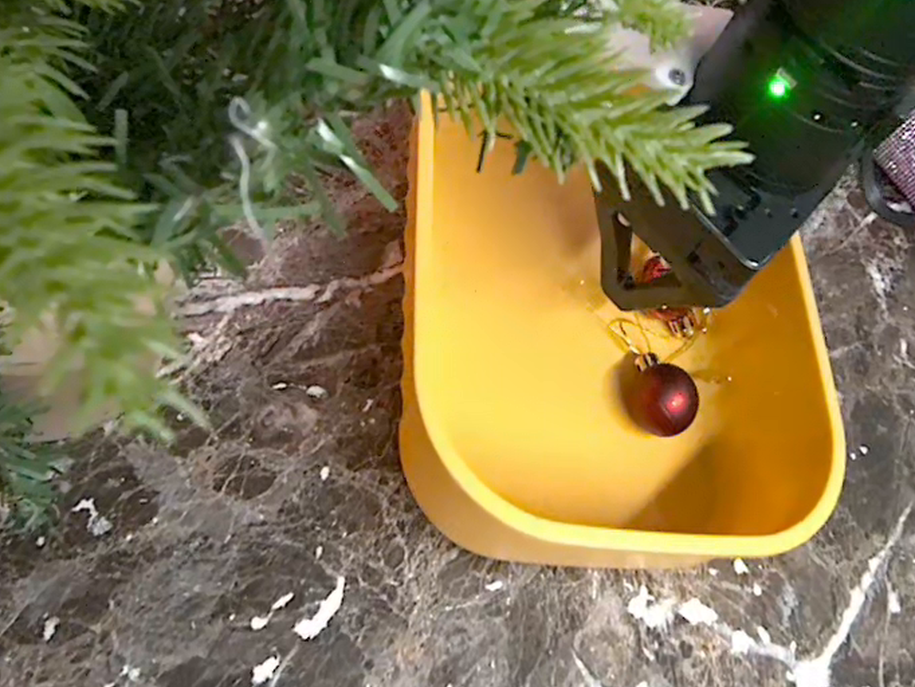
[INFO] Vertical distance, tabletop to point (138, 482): 0.0 centimetres.
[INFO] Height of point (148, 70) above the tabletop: 20.6 centimetres.
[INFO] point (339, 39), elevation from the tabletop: 21.9 centimetres.
